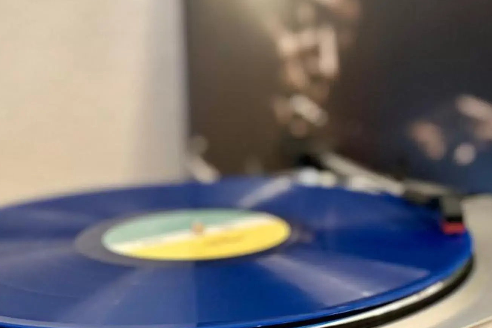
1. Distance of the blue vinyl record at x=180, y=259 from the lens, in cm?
The blue vinyl record at x=180, y=259 sits about 59.1 centimetres away.
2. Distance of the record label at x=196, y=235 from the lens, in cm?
The record label at x=196, y=235 sits about 63.2 centimetres away.
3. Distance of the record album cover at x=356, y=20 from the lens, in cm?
The record album cover at x=356, y=20 sits about 88.1 centimetres away.
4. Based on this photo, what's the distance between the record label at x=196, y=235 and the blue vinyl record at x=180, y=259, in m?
Best guess: 0.042 metres.
